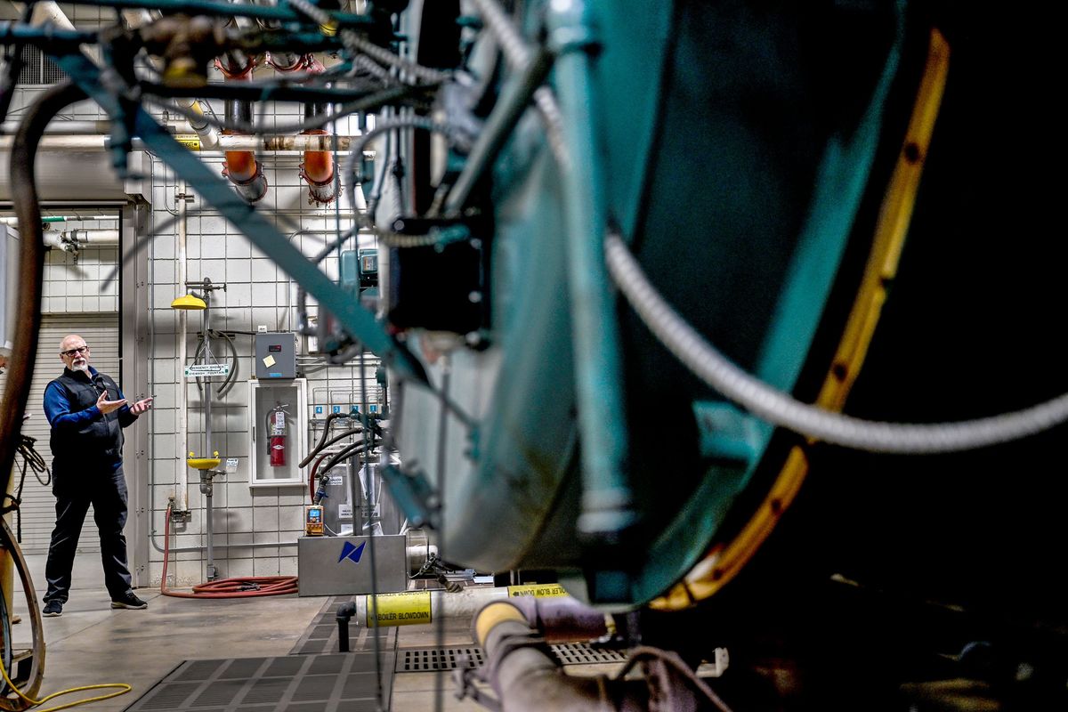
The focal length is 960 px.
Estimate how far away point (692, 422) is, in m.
2.545
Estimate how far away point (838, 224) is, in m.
2.413
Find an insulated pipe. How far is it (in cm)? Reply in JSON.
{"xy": [477, 599], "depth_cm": 486.2}
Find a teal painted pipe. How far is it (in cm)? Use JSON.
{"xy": [251, 224], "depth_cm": 290.6}
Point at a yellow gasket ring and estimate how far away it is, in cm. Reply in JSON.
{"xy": [850, 341], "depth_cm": 243.1}
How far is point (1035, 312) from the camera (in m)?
2.471
